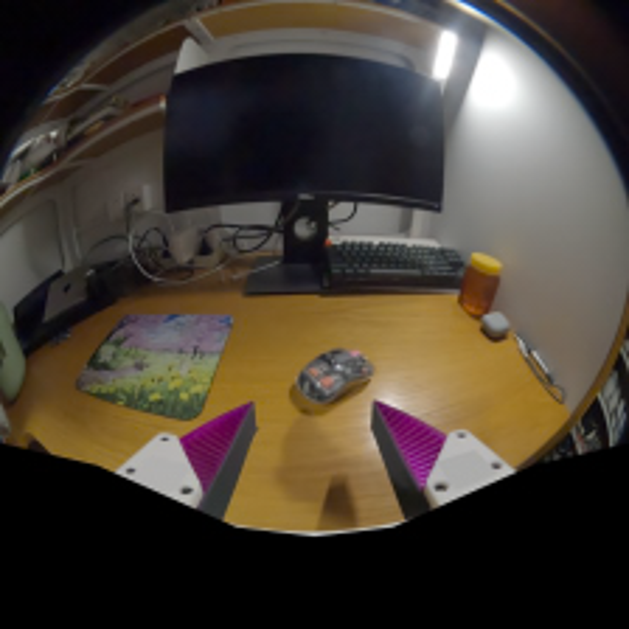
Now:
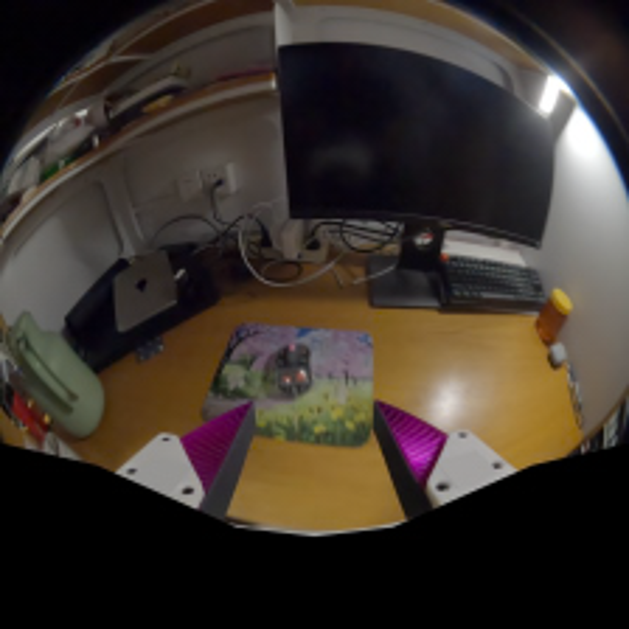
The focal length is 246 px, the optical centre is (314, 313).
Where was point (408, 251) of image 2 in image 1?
[291, 243]
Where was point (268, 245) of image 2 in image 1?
[168, 256]
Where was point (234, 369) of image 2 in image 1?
[108, 347]
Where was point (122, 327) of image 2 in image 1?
[46, 318]
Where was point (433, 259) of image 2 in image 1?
[319, 249]
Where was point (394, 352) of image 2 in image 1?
[255, 330]
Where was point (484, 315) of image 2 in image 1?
[381, 296]
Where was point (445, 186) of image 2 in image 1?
[301, 159]
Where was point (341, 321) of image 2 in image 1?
[209, 308]
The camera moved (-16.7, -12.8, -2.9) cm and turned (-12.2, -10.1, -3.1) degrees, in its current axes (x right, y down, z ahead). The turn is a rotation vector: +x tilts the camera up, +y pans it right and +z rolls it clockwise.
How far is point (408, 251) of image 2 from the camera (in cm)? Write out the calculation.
Match in image 1: (291, 243)
Lens distortion: too large to triangulate
Depth by eye ≈ 52.8 cm
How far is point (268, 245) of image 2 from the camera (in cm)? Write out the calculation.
Match in image 1: (168, 256)
Lens distortion: too large to triangulate
Depth by eye ≈ 61.9 cm
